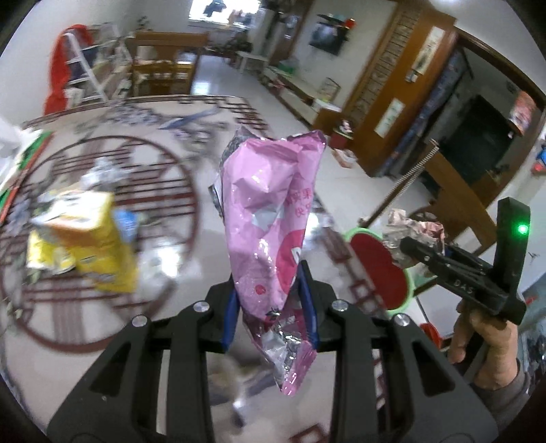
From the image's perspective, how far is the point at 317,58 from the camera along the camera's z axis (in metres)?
2.58

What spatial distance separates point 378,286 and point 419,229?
1.514ft

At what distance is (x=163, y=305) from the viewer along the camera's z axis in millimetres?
205

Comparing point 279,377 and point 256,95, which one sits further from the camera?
point 256,95

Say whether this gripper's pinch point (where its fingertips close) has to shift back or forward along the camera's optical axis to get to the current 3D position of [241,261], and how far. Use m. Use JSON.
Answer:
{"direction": "back", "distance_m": 0.041}

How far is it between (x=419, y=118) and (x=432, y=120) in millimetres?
609

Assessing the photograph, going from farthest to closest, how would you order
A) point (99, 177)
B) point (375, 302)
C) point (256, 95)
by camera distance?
point (256, 95) → point (375, 302) → point (99, 177)

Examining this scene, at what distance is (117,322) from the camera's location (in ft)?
0.55

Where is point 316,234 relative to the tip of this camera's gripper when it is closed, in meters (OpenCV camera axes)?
(0.077, 0.001, 0.224)

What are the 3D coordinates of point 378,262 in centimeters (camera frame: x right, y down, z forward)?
(32.1, 14.8, 56.1)

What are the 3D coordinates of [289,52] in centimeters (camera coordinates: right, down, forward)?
(33.8, -303.5, 310.3)

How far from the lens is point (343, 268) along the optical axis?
0.33 meters

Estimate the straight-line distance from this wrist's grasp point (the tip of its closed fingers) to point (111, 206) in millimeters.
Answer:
133

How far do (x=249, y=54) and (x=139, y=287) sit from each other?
16.204 feet

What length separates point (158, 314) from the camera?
0.20 metres

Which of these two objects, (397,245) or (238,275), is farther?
(397,245)

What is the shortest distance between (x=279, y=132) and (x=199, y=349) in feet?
7.78

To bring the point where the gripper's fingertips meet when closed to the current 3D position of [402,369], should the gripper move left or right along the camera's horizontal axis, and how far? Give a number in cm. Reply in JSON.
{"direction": "right", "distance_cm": 4.0}

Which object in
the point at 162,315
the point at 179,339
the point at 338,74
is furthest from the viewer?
the point at 338,74

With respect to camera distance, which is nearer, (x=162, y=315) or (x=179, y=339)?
(x=179, y=339)

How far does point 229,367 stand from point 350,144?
2.65 m

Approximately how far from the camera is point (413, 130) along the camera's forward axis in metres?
1.82

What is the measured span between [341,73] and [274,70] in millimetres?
1326

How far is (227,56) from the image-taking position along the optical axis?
12.782 feet

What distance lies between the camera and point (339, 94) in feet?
7.97

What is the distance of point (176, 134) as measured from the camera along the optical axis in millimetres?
413

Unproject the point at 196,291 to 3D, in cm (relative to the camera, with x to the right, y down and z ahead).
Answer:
(-9.1, 9.5, 23.1)
